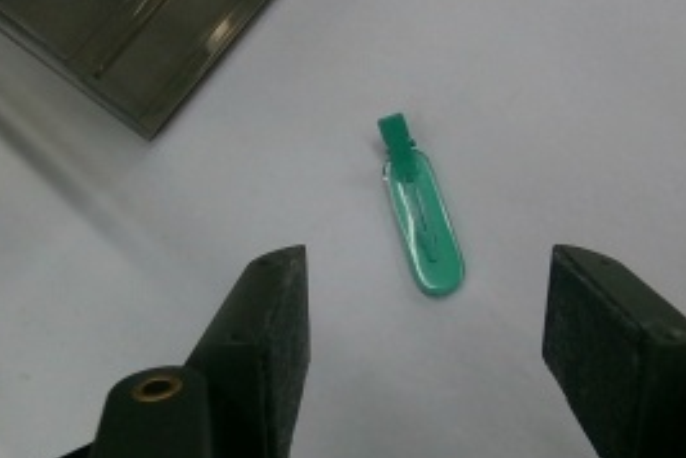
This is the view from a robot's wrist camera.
How wide is the green clip at (425, 217), for grasping purposes? Answer in a sentence.
It measures about 0.014 m.
What's the overall length of the green clip at (425, 217)? Tell me briefly.
0.054 m or so.
